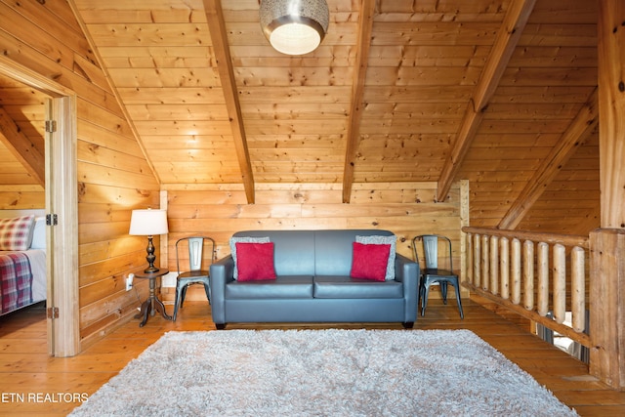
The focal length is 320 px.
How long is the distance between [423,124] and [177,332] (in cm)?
302

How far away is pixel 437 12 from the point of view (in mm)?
2479

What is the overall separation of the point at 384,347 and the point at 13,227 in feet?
13.6

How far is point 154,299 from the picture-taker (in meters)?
3.22

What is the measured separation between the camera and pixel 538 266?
2.67 metres

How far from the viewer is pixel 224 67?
262 centimetres

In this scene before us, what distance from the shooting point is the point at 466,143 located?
321 centimetres

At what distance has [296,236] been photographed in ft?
11.7

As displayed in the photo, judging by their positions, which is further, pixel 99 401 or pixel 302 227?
pixel 302 227

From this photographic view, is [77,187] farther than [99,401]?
Yes

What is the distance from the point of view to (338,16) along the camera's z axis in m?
2.49

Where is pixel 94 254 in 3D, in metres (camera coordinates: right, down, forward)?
(-1.83, 0.38, 2.71)

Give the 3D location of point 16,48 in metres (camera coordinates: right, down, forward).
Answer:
(-1.83, -0.99, 1.99)

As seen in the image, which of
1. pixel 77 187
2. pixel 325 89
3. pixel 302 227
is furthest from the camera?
pixel 302 227

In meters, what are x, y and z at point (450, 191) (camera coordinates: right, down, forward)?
(1.70, -0.20, 3.97)

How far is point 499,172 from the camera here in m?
3.75

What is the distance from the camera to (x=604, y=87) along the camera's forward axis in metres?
2.07

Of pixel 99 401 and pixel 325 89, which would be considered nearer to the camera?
pixel 99 401

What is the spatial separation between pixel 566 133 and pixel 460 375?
2808 millimetres

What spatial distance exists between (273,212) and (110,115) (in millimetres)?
1926

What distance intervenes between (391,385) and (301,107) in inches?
95.1

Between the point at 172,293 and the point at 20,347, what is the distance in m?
1.48

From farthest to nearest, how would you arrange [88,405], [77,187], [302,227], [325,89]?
[302,227] → [325,89] → [77,187] → [88,405]
